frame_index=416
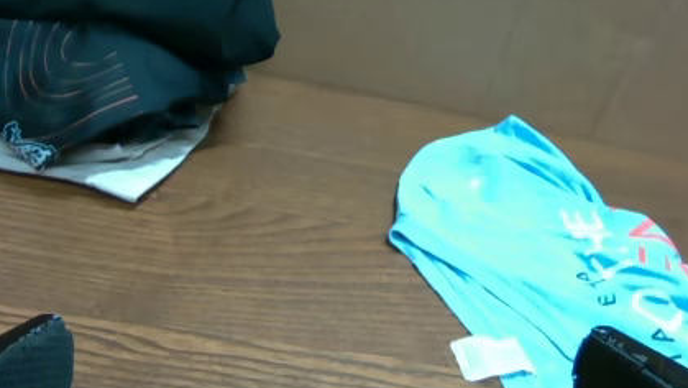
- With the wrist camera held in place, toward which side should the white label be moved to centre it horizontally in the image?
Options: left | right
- left
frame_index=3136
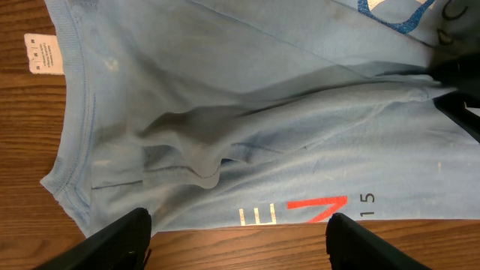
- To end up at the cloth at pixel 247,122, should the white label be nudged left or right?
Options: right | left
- right
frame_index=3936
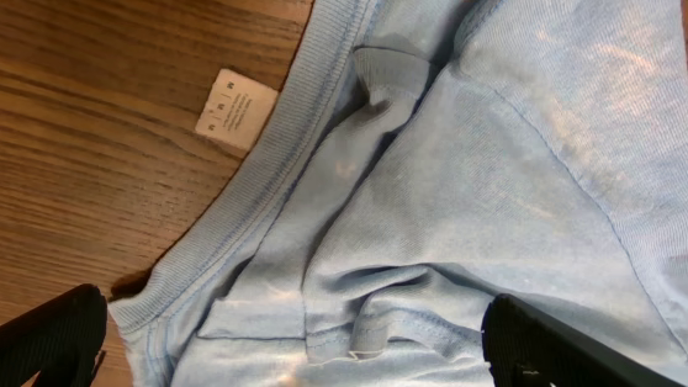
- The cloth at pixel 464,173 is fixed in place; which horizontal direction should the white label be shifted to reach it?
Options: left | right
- right
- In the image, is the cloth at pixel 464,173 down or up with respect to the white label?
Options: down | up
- down
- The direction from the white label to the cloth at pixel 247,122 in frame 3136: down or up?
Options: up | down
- down
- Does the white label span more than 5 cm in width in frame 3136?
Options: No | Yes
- No
